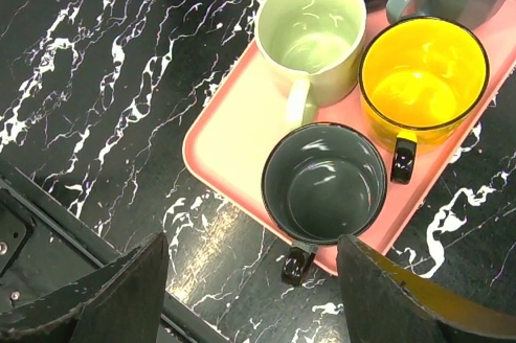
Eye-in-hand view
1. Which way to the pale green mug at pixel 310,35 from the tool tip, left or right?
right
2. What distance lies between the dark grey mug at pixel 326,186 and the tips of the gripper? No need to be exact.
0.23 m
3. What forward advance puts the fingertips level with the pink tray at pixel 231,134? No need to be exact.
0.23 m
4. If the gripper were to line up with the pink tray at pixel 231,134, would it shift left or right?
left
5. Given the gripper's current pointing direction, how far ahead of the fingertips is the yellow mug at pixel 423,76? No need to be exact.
0.22 m
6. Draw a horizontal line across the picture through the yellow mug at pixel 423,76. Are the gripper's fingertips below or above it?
below
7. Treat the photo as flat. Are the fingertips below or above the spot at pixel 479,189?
below
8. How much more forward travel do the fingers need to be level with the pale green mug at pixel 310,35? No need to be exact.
0.29 m
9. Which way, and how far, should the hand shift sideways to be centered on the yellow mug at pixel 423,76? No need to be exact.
0.15 m right
